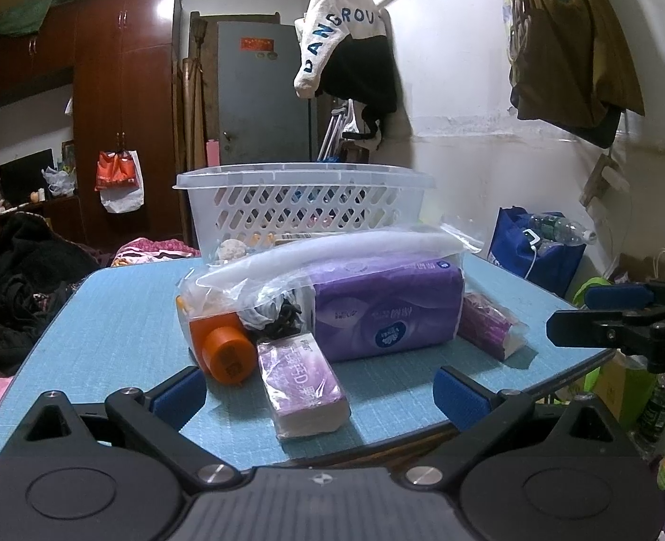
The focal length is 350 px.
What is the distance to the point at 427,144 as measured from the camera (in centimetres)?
133.3

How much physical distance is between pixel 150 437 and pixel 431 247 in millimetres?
253

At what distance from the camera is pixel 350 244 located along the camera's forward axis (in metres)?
0.271

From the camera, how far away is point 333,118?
2.082 meters

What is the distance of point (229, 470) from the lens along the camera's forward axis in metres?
0.060

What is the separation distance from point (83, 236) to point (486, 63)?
2737 millimetres

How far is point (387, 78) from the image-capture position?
4.684 ft

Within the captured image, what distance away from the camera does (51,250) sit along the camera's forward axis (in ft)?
3.488

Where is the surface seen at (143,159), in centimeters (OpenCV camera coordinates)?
(-134.6, -81.7, 218.6)

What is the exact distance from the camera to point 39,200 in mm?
2015

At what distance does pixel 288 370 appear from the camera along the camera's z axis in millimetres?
196

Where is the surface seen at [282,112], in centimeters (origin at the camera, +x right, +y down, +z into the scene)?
(-40.3, -132.8, 272.1)

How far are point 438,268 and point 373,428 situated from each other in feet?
0.425

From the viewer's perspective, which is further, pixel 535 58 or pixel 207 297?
pixel 535 58

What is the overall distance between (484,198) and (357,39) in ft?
3.073

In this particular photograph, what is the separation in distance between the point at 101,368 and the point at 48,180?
2.816m

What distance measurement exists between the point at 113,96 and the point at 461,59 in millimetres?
2274

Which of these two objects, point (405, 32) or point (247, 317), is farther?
point (405, 32)

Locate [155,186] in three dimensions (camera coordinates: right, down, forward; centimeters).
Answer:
(-127.9, -62.5, 227.8)

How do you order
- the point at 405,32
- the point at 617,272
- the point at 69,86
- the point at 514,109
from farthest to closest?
the point at 69,86 → the point at 405,32 → the point at 514,109 → the point at 617,272

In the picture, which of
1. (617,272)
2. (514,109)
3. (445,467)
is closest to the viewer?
(445,467)

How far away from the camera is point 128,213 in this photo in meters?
2.259

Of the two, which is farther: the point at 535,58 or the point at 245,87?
the point at 245,87
